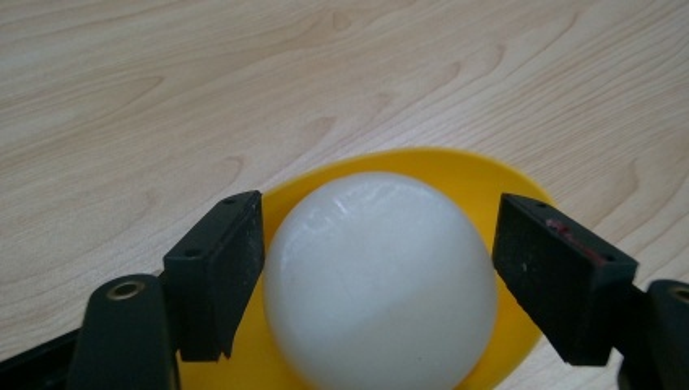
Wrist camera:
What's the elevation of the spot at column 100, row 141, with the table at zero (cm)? Approximately 0.0 cm
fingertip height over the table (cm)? Approximately 4.8 cm
